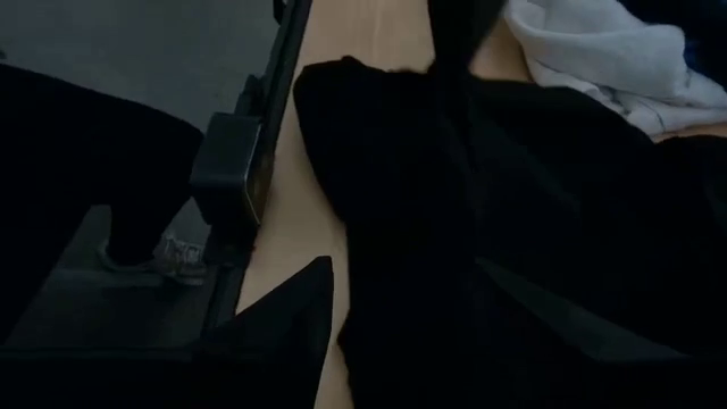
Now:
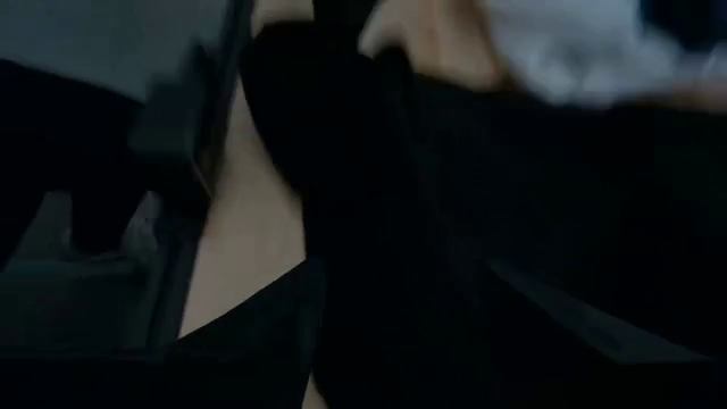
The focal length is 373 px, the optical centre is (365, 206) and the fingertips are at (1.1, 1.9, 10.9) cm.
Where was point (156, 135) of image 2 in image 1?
[214, 168]
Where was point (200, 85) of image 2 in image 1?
[257, 124]
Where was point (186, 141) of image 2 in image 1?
[242, 175]
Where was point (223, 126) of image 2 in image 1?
[272, 154]
